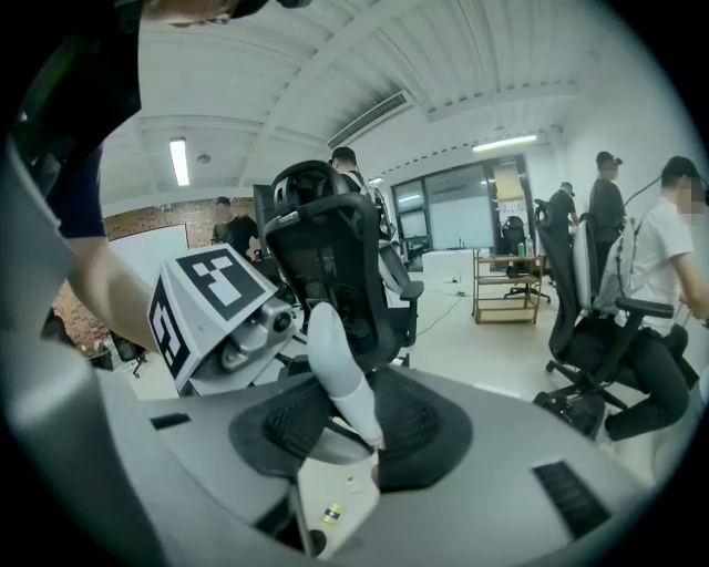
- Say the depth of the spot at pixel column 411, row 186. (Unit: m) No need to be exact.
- From where the picture was taken, the spot at pixel column 411, row 186 is about 4.04 meters away.
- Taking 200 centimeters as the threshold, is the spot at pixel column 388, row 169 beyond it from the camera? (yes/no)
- yes
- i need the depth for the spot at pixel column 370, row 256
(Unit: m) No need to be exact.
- The camera is separated from the spot at pixel column 370, row 256 by 0.50 meters.
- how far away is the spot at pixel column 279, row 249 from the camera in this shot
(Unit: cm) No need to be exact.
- Along the camera's viewing axis, the spot at pixel column 279, row 249 is 69 centimeters out.
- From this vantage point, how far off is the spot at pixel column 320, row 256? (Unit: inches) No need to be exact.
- The spot at pixel column 320, row 256 lies at roughly 24 inches from the camera.
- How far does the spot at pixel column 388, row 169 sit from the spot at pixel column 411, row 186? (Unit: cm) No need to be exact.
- Taking depth into account, the spot at pixel column 411, row 186 and the spot at pixel column 388, row 169 are 77 centimeters apart.
